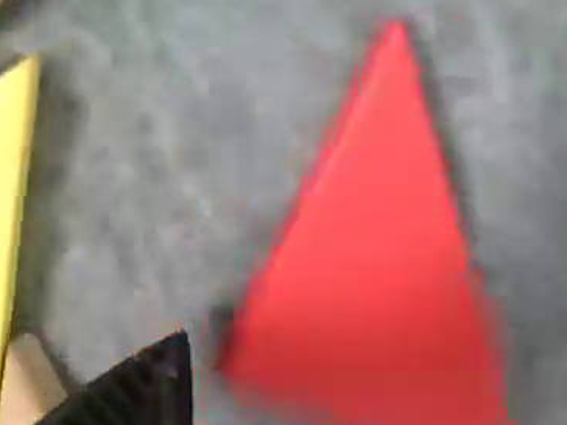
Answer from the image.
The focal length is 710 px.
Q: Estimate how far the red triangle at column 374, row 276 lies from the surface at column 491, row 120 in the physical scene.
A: Approx. 3.4cm
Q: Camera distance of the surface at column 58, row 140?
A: Approx. 11.8cm
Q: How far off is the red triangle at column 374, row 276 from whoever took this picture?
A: Approx. 12.4cm
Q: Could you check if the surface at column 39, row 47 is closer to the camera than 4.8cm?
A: No
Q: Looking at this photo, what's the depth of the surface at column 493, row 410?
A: Approx. 13.6cm
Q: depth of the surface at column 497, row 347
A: Approx. 14.5cm
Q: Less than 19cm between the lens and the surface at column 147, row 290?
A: Yes
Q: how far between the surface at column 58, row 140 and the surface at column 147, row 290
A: Approx. 3.2cm
